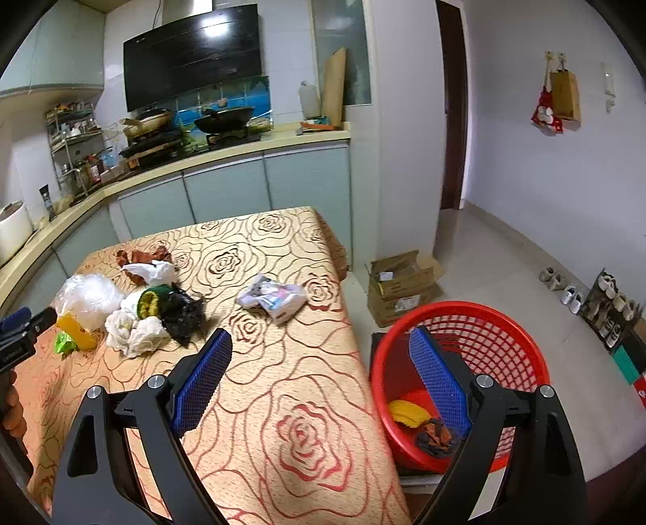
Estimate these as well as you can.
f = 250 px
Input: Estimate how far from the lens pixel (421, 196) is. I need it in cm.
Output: 93.8
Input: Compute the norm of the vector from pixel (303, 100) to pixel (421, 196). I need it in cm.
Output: 94.2
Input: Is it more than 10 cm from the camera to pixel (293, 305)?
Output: Yep
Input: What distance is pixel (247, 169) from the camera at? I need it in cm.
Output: 96.1
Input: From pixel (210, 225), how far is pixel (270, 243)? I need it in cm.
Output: 18.3
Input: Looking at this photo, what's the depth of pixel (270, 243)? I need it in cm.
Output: 41.2
